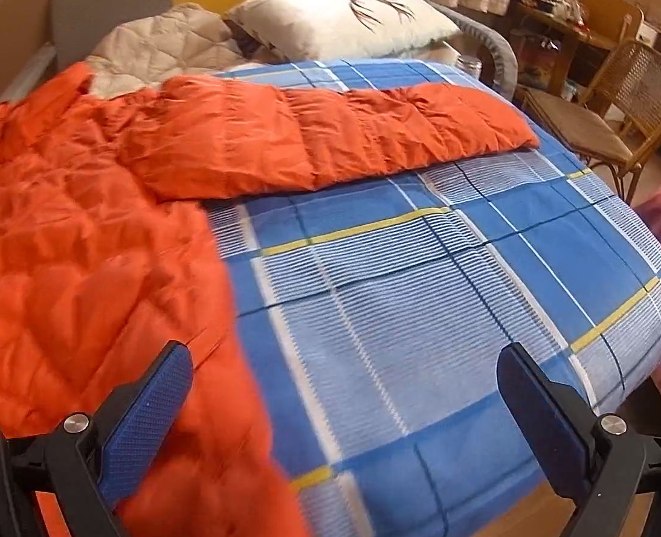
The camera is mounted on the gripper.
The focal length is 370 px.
Prompt: What depth does the camera see the white pillow at [347, 16] at in centimeters?
Response: 68.6

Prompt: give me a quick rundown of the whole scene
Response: An orange quilted puffer jacket is spread out on a bed with a blue plaid cover, one sleeve stretched across it. A pale pillow and a beige quilted item are at the far end, and a chair with a woven back stands off to the right. Two dark gripper fingers with blue pads reach in from the bottom corners.

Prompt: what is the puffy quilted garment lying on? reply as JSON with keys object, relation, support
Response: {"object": "orange puffer jacket", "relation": "on", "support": "bed with blue plaid cover"}

Prompt: Which object lies further away from the lens, the beige quilt at [157, 45] or the sheet at [437, 296]?
Response: beige quilt

Prompt: whether the surface at [135, 258] is farther from the viewer than the surface at [378, 109]
Response: No

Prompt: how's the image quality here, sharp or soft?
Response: It's a bit soft, with some blur, but the main items are still easy to make out.

Prompt: For this image, determine the depth of the wicker chair at [630, 104]. (in centimeters)
Response: 83.7

